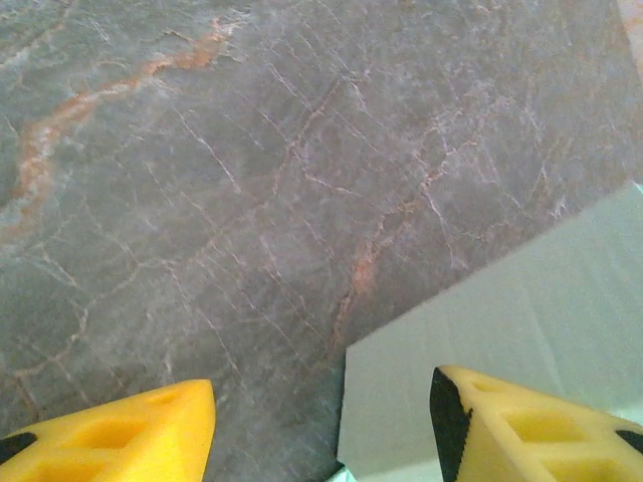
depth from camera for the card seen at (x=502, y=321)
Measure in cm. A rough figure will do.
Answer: 10cm
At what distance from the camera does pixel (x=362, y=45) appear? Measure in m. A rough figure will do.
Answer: 0.18m
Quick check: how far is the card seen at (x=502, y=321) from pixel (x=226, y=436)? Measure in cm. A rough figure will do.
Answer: 9cm
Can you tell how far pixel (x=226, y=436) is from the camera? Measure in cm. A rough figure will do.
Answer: 12cm
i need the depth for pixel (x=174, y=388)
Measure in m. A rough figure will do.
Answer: 0.08m
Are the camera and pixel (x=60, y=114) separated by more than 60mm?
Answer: yes
